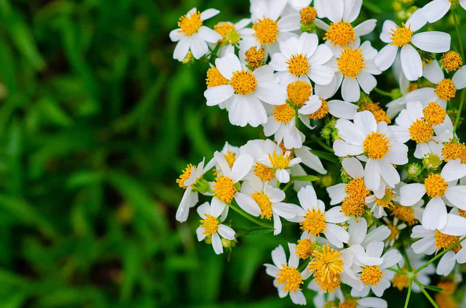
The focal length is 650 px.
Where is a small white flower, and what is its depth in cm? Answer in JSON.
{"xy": [406, 48], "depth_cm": 24.9}
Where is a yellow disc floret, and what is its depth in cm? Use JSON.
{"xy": [351, 62], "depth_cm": 24.5}
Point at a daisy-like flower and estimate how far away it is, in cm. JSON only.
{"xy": [245, 92], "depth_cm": 24.1}
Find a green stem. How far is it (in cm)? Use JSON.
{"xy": [248, 216], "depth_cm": 24.0}
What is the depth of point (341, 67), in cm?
24.4
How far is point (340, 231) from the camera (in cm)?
24.1
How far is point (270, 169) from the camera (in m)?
0.25
